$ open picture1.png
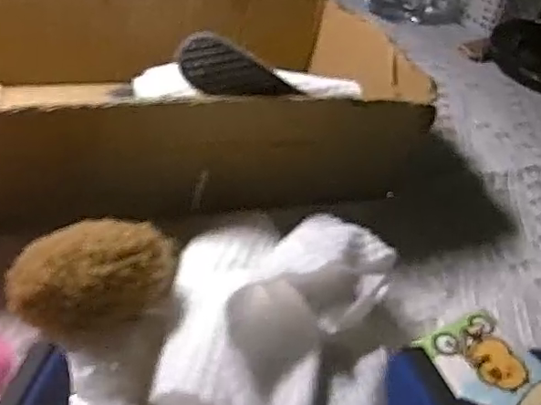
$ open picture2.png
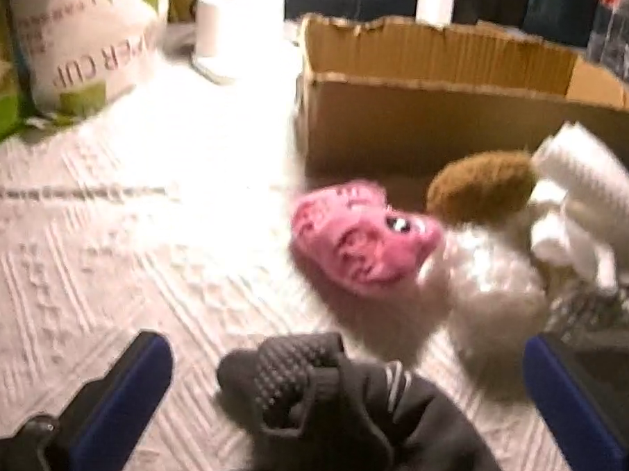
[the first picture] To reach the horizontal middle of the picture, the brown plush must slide right.
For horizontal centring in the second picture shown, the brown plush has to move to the left.
